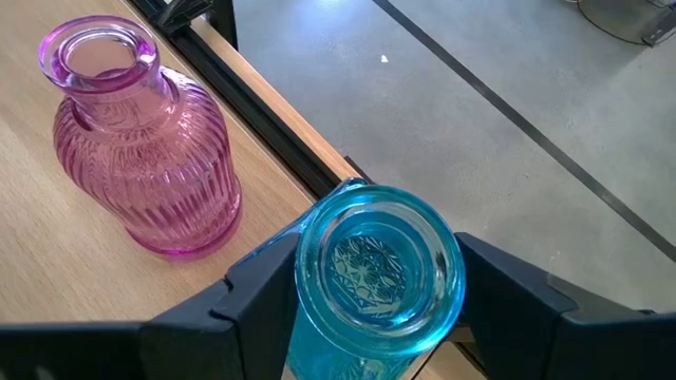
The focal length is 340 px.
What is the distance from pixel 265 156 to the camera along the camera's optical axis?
238 millimetres

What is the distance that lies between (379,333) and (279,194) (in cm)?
15.8

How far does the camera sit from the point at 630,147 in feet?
5.667

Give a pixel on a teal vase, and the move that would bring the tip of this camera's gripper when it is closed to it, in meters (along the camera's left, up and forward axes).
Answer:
(377,268), offset (0.001, -0.003, -0.017)

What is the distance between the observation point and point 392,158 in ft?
4.586

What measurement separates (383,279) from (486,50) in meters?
2.021

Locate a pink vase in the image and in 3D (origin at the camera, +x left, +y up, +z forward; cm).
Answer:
[137,148], at (7.1, 1.5, 11.7)

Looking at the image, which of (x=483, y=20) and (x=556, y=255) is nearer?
(x=556, y=255)

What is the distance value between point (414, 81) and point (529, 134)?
1.976 ft

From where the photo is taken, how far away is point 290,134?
0.273 metres

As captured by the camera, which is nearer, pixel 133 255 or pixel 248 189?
pixel 133 255

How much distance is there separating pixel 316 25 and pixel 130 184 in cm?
169.6

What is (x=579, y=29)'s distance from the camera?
2.080 metres

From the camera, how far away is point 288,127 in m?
0.278

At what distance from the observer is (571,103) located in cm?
177.2

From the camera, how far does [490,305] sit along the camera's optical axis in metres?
0.080

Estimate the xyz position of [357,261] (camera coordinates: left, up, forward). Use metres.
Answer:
(-0.004, -0.019, 0.093)

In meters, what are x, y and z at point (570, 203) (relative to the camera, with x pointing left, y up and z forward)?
(-0.997, -0.056, 1.493)
